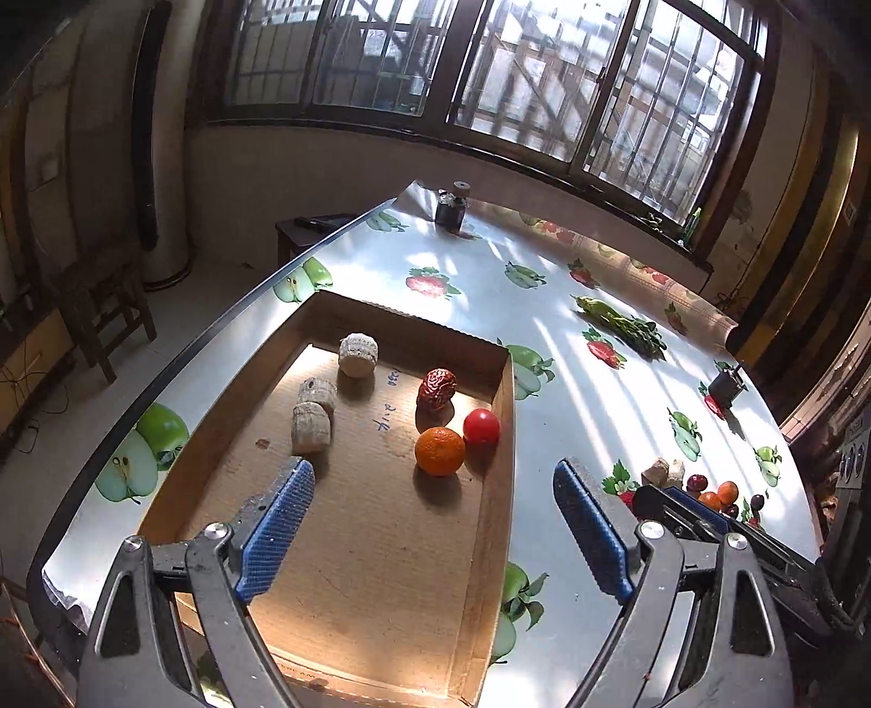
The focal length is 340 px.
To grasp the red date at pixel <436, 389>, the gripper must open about 3 cm.
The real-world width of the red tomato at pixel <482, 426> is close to 3 cm.
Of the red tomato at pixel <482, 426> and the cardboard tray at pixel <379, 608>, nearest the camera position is the cardboard tray.
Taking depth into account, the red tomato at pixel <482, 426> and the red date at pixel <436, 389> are 5 cm apart.
